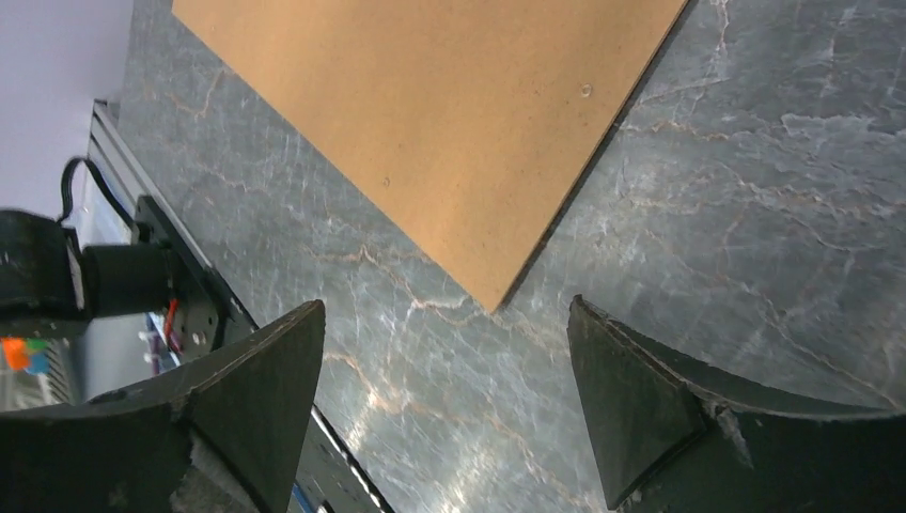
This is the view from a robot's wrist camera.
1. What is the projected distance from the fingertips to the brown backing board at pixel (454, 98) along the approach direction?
4.3 in
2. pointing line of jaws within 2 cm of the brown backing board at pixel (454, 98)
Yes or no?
Yes
